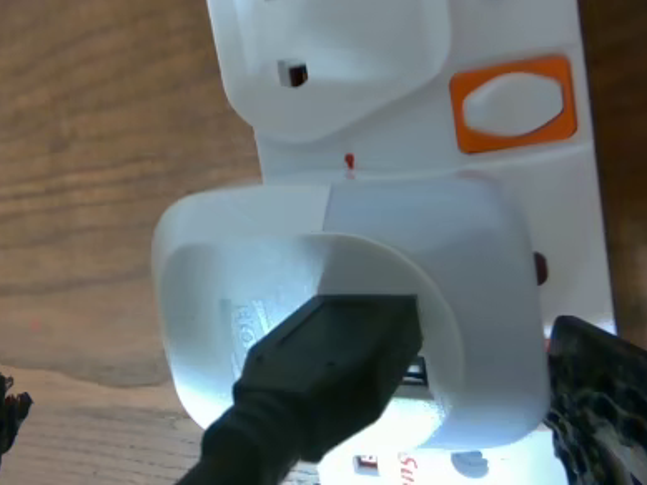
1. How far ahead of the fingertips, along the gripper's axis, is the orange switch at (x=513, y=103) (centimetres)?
2.4
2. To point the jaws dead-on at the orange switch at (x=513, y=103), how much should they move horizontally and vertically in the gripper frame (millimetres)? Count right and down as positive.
(48, -43)
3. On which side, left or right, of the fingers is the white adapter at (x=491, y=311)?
right
